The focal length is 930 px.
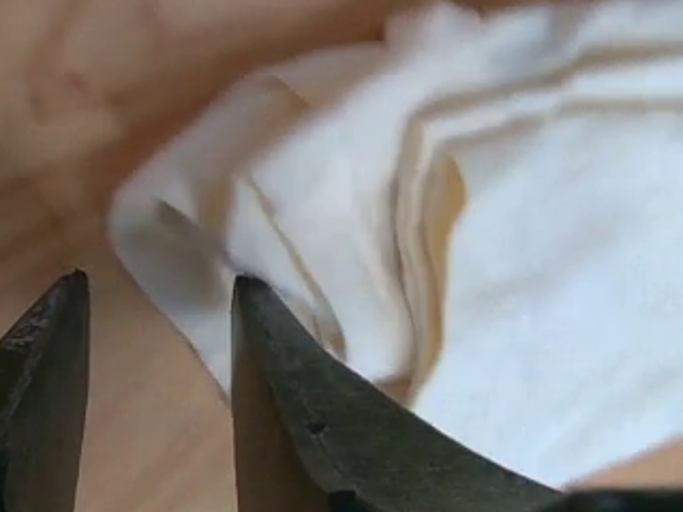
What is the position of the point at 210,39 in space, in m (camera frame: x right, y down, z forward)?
(-0.020, -0.033, 0.137)

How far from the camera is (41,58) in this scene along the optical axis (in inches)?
4.98

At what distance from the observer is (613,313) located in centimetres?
18.9

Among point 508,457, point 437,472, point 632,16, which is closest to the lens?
point 437,472

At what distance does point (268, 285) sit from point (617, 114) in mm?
69

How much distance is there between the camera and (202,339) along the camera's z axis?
0.159m

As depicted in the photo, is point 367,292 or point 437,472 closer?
point 437,472

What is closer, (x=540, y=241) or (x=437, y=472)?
(x=437, y=472)

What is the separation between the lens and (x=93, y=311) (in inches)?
5.94

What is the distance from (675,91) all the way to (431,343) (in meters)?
0.062

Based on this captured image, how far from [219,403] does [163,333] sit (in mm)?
21

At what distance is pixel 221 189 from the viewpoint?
0.465 ft

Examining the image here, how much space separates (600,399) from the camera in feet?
0.653

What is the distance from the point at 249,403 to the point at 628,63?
95 millimetres

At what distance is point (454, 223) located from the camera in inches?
6.42

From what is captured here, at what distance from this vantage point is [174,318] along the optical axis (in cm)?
15.5

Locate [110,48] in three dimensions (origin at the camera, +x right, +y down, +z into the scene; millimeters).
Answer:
(-34, -30, 131)

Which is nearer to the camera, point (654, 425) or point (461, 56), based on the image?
point (461, 56)

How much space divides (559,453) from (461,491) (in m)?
0.133

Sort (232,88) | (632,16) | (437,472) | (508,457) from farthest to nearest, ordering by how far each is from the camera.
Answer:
1. (508,457)
2. (632,16)
3. (232,88)
4. (437,472)

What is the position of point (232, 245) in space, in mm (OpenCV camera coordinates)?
(-17, -2, 145)

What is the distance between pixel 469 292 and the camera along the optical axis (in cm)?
17.0

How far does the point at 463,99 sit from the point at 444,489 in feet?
0.304
